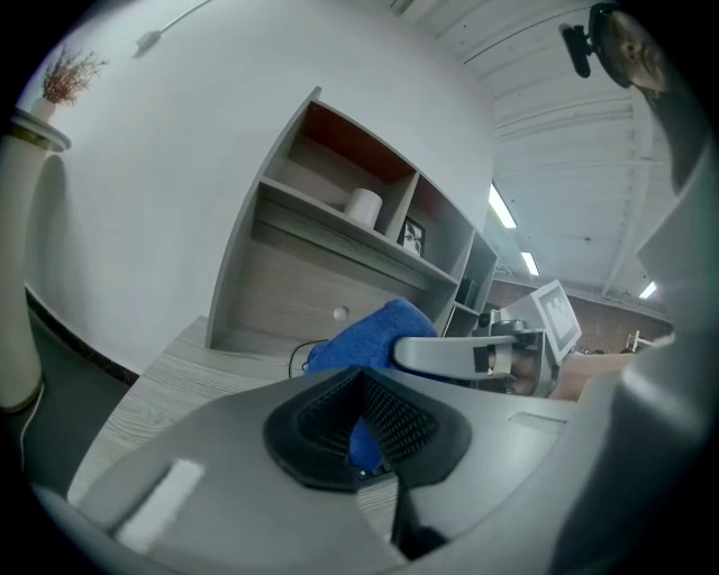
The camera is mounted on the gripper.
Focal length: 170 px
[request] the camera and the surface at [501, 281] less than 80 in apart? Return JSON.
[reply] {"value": false}
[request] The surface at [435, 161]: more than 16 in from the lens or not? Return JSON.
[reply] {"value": true}
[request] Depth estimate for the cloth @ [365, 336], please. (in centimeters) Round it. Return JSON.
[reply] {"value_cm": 14}
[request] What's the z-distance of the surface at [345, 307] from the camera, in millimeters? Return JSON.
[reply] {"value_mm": 522}
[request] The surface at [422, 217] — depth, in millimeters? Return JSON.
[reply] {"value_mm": 575}
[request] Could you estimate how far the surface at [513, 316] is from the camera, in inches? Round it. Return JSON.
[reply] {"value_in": 5}
